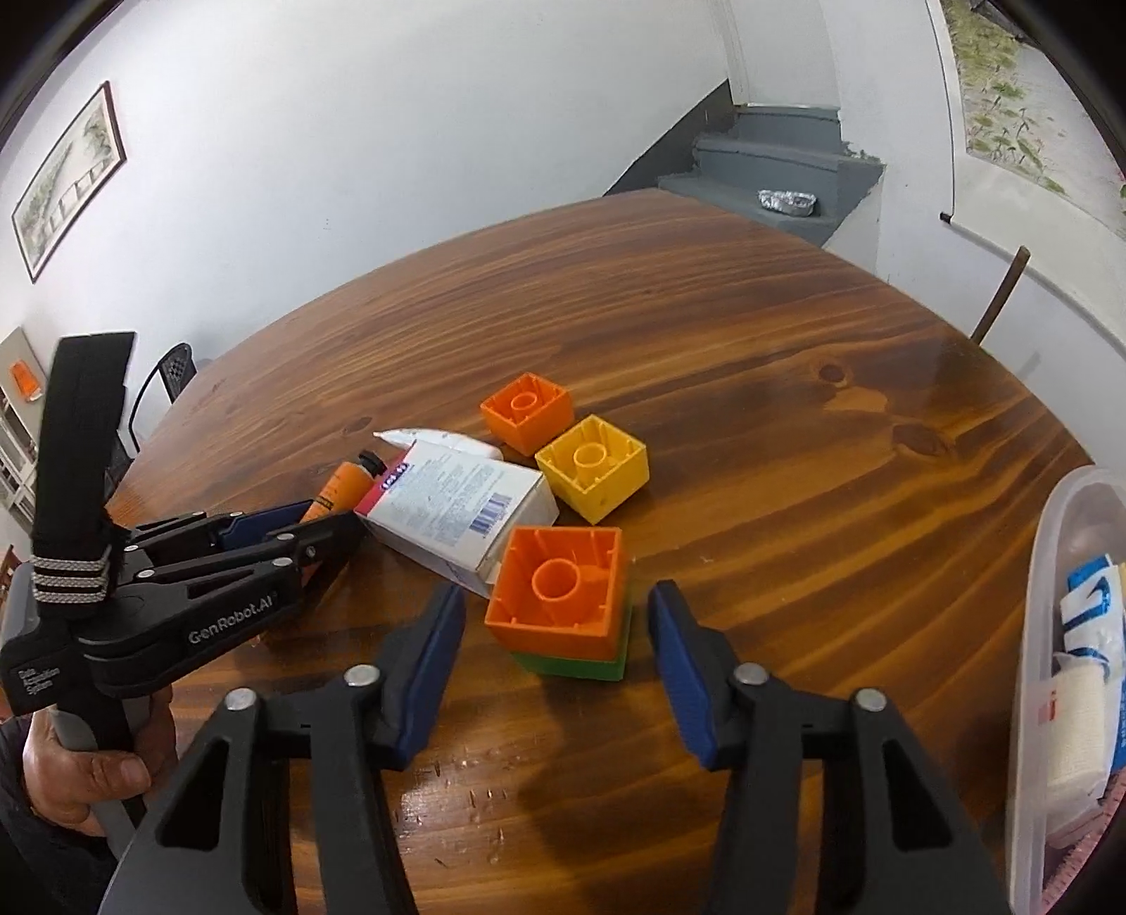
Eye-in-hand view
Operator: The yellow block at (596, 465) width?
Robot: The yellow block at (596, 465) measures 3.6cm across.
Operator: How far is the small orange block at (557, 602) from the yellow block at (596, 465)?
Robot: Measured in 3D, the distance from the small orange block at (557, 602) to the yellow block at (596, 465) is 6.9cm.
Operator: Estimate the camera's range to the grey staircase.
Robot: The z-distance from the camera to the grey staircase is 99.9cm.
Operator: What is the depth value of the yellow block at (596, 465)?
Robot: In camera coordinates, the yellow block at (596, 465) has a depth of 16.2cm.
